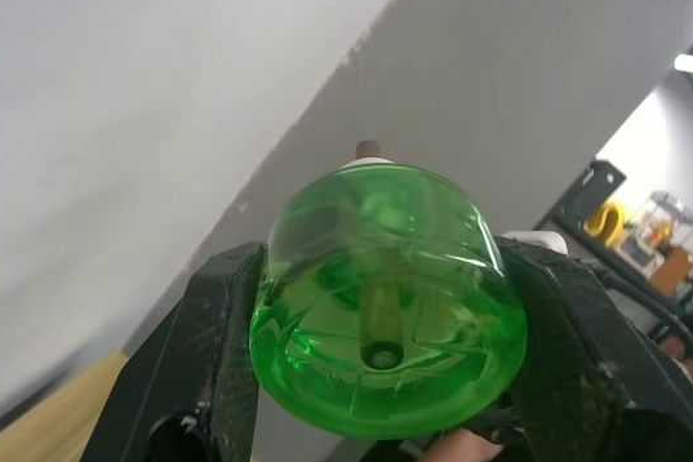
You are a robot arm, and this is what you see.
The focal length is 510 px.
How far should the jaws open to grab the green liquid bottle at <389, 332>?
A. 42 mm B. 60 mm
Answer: A
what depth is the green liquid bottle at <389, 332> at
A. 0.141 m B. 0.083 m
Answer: B
